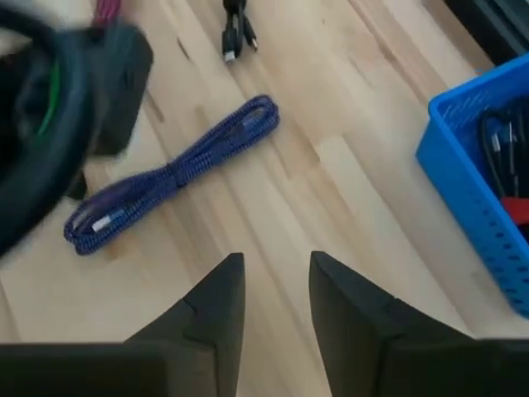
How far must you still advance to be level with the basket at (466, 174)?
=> About 0.098 metres.
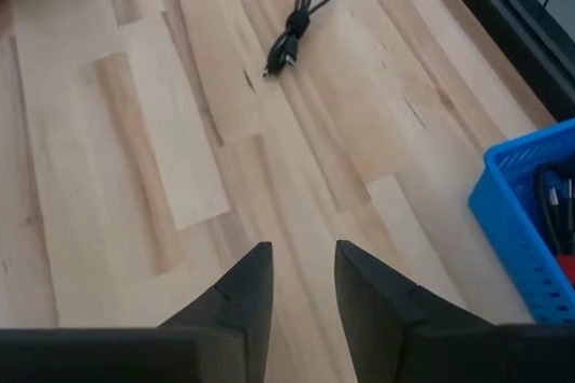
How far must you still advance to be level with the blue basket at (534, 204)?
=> About 0.118 metres.
